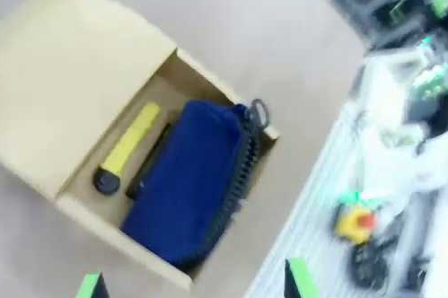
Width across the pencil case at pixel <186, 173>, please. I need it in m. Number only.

0.112

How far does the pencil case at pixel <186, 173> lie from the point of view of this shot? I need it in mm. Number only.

383

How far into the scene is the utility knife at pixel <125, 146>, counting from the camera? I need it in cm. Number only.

42.1

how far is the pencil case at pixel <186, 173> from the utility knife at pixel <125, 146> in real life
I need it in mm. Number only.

97

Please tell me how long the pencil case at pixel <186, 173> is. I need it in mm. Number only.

207

